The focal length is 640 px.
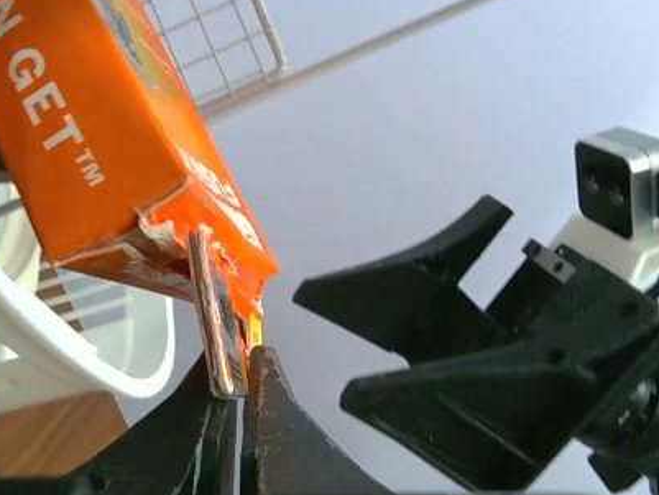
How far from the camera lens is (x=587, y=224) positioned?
32.1 cm

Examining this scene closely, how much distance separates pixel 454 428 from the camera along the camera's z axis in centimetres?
25.4

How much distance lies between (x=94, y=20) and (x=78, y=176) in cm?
2.8

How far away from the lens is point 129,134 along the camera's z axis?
10.4 cm

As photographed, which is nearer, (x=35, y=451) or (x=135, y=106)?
(x=135, y=106)

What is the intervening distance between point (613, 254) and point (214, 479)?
26.4 centimetres

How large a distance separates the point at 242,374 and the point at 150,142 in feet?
0.149

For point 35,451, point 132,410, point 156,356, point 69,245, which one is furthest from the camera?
point 132,410

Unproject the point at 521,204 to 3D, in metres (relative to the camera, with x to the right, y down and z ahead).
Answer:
(0.198, -0.044, 0.682)

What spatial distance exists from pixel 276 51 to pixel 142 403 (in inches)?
23.65

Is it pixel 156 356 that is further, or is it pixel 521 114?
pixel 521 114

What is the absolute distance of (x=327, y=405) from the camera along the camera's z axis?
736 millimetres

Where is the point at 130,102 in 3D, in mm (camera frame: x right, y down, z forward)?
(-33, -24, 105)

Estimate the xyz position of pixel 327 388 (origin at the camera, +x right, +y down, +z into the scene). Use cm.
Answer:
(-0.3, 16.1, 73.1)

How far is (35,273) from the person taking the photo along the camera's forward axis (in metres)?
0.485

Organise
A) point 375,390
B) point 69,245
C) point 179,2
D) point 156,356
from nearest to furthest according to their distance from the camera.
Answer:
point 69,245, point 375,390, point 156,356, point 179,2

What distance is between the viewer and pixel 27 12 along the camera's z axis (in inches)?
4.30

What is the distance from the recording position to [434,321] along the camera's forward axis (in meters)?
0.348

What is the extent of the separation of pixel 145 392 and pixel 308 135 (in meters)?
0.366

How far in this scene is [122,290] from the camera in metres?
0.498

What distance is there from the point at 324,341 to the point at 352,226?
0.437 ft

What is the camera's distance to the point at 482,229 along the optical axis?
13.25 inches
